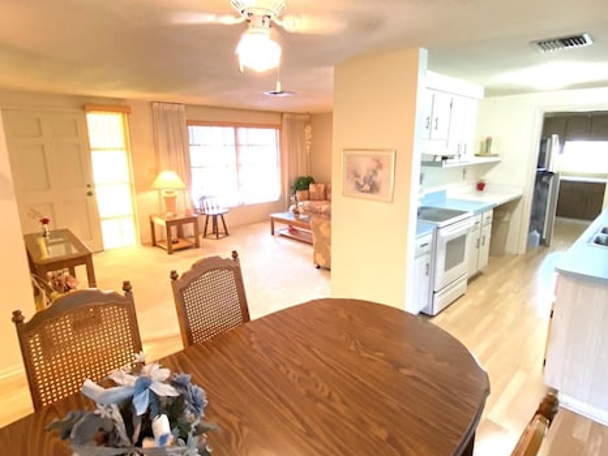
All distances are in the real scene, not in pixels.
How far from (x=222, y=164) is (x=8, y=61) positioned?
152 inches

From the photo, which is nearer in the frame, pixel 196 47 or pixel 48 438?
pixel 48 438

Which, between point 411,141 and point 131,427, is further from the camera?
point 411,141

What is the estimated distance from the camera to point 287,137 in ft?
23.3

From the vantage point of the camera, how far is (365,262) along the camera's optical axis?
298 centimetres

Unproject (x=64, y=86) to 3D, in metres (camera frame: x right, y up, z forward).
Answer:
(-2.72, 1.62, 3.91)

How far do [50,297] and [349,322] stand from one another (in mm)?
2490

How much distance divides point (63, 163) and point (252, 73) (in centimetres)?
329

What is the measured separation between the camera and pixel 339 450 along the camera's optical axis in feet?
3.06

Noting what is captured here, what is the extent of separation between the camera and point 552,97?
13.6ft

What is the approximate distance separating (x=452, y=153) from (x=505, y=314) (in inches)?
66.3

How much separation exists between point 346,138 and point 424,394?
7.26 ft

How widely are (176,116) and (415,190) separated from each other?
4427 millimetres

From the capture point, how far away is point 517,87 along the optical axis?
3.96 m

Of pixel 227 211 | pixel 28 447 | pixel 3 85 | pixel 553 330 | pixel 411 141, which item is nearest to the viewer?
pixel 28 447

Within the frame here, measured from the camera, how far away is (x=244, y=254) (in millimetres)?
5074

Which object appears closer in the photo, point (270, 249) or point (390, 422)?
point (390, 422)

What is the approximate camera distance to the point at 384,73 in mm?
2543

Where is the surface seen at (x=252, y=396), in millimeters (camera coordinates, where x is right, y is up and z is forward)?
(-164, -545, 1135)

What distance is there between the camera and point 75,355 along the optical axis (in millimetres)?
1296

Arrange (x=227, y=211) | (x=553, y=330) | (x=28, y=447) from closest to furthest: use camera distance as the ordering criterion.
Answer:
(x=28, y=447) → (x=553, y=330) → (x=227, y=211)

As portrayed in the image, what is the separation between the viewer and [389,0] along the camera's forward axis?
1.52 m

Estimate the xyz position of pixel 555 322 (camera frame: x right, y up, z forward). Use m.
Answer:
(1.55, -0.58, 2.08)
